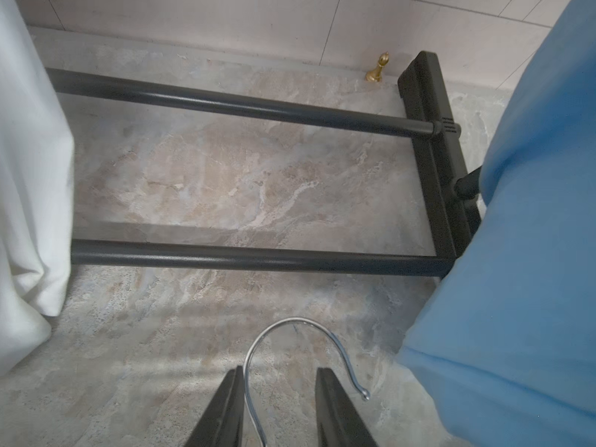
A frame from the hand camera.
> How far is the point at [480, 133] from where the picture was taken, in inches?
15.0 inches
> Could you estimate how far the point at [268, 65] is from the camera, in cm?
34.5 centimetres
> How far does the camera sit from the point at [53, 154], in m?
0.157 metres
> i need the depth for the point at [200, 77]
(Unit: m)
0.310 metres
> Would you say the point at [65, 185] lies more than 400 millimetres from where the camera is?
No
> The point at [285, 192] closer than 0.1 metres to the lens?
No
